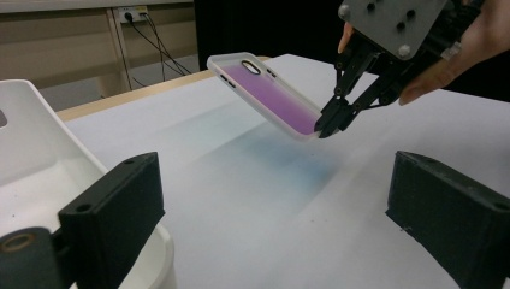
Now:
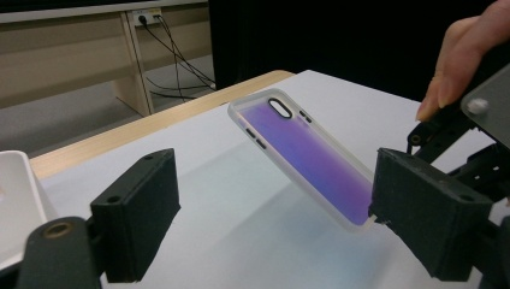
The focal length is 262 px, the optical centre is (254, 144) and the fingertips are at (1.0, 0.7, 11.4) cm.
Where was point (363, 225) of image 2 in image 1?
[310, 135]
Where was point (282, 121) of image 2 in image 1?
[251, 75]
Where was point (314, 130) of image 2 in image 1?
[278, 83]
